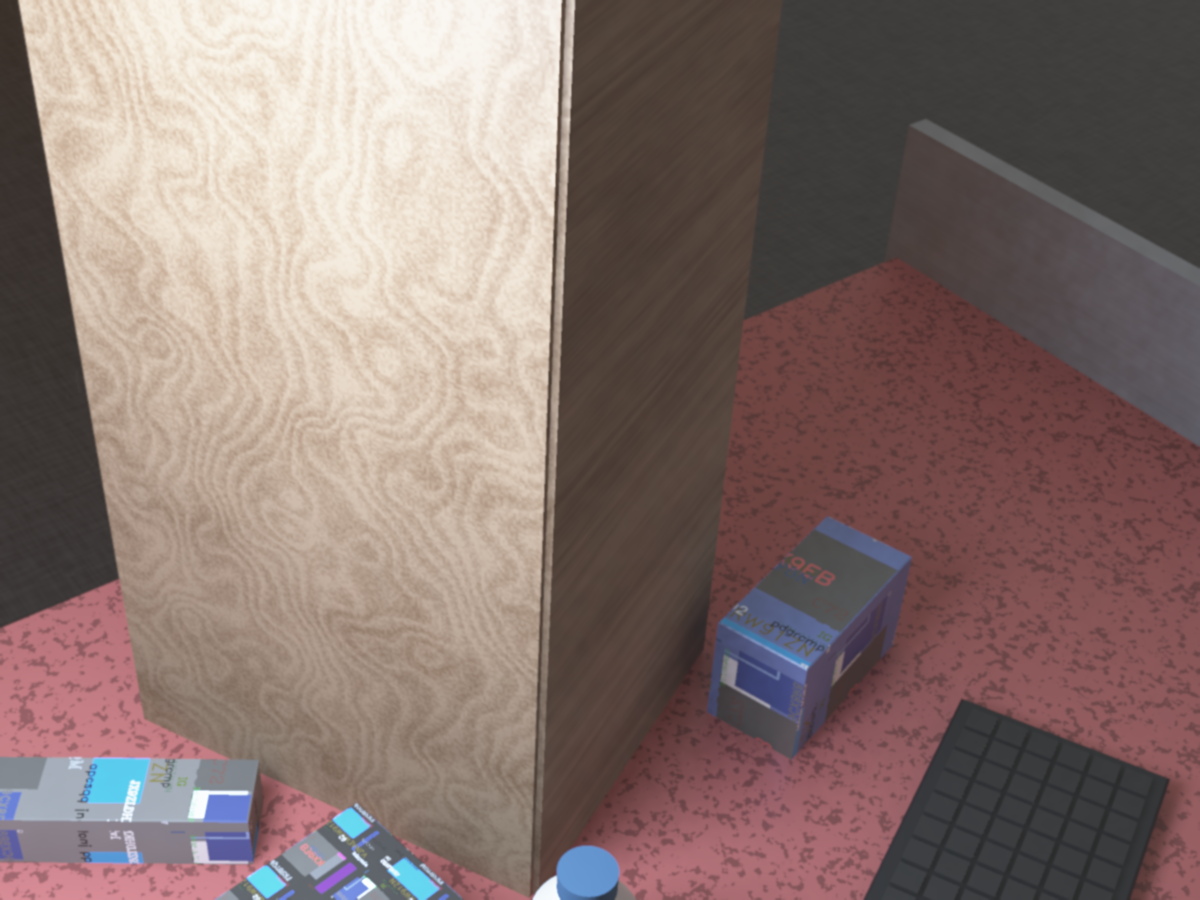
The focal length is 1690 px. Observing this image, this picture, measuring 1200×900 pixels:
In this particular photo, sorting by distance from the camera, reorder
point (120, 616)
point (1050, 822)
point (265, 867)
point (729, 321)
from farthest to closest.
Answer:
point (120, 616) → point (1050, 822) → point (729, 321) → point (265, 867)

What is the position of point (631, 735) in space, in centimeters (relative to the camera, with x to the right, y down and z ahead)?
(1.9, 16.9, 100.2)

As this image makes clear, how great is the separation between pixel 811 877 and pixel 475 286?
0.432 m

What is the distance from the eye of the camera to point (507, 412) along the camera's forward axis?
737mm

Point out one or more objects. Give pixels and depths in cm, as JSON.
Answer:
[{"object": "box", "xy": [807, 636], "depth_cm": 99.4}]

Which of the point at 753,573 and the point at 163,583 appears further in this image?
the point at 753,573

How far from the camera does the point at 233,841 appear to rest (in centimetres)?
92.9

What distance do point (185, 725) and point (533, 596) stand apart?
0.314 metres

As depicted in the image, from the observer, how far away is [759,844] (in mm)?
971

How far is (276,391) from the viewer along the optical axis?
80.1 centimetres

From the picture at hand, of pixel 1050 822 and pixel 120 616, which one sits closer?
pixel 1050 822

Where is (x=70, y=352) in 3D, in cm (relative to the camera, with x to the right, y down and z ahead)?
(-73.6, -13.6, 235.5)

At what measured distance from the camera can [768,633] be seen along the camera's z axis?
0.995m

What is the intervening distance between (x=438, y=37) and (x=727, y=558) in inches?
23.06

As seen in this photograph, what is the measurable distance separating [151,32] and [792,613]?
504 mm

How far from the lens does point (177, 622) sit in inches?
37.32

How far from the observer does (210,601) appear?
3.024 feet

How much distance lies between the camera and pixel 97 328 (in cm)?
83.8
